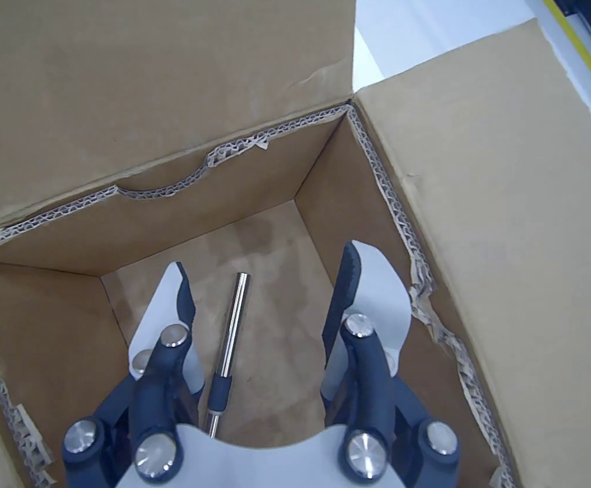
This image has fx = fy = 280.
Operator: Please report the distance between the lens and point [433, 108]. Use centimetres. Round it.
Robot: 17
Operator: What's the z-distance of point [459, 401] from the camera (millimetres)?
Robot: 176
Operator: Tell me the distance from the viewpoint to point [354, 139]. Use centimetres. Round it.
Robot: 18
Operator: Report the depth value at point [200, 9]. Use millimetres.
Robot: 106
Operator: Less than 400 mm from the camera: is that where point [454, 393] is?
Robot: yep
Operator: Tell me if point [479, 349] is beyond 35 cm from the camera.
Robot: nope
